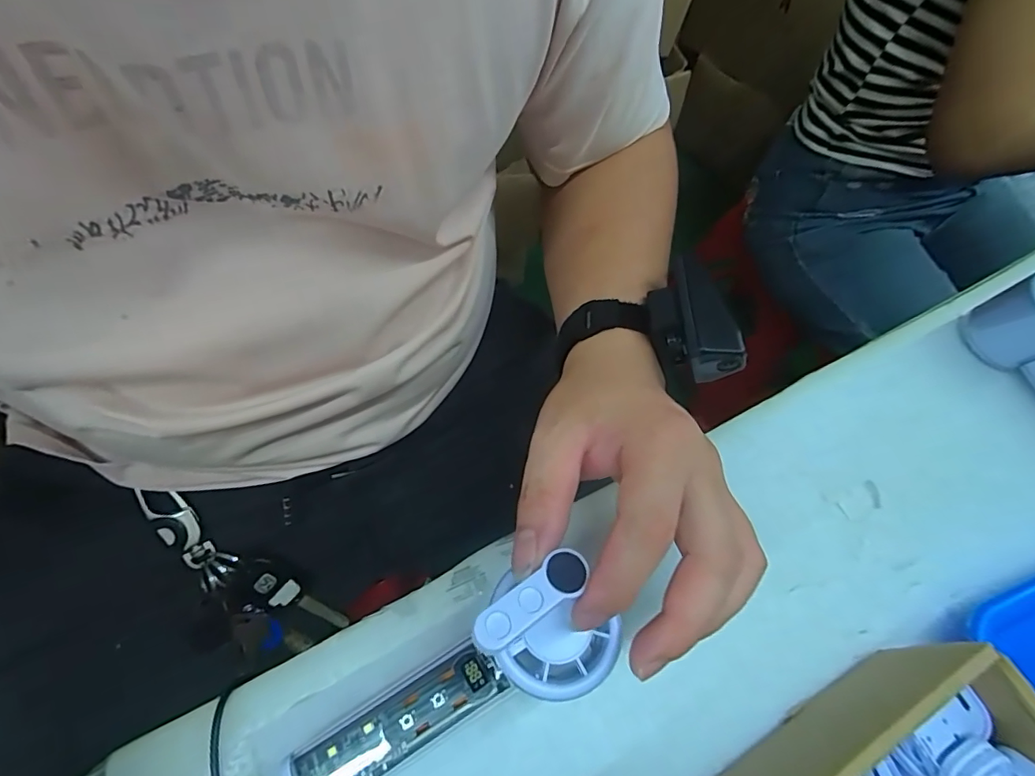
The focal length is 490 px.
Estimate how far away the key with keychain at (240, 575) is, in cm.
33.7
